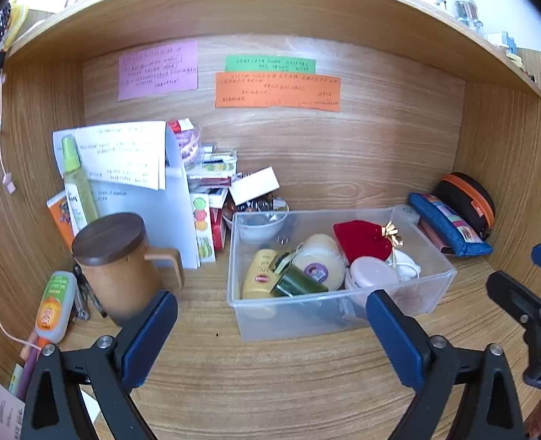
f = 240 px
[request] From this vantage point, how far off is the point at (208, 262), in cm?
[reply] 34.4 cm
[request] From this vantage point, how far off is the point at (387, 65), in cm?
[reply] 32.0 cm
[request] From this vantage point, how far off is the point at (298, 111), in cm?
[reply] 36.4 cm
